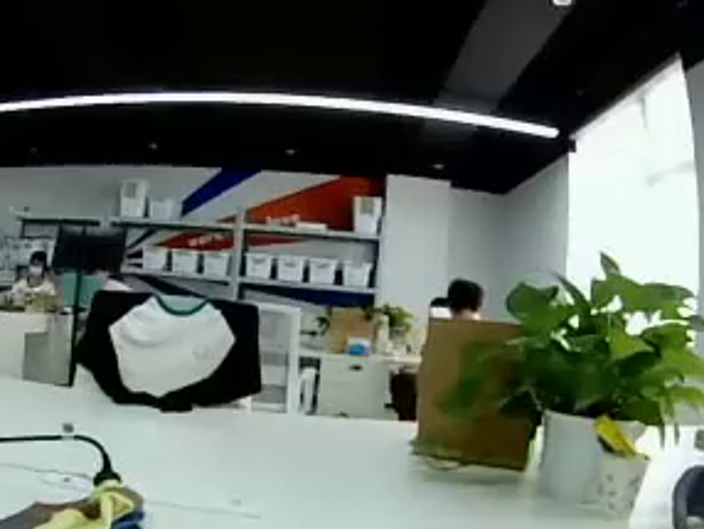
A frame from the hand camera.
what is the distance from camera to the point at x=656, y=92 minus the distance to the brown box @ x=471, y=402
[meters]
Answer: 2.17
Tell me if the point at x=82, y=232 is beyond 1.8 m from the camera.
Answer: yes
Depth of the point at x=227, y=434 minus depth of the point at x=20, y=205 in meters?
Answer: -4.52
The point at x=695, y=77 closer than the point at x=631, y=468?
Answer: no
